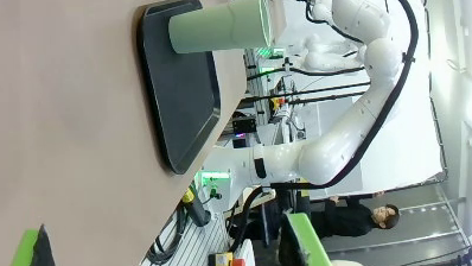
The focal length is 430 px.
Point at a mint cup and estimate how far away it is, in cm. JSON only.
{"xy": [233, 25], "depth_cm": 66.0}
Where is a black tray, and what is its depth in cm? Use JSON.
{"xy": [180, 80], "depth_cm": 73.2}
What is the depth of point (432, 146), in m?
3.569
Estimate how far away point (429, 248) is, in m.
3.627
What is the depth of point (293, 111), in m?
2.901
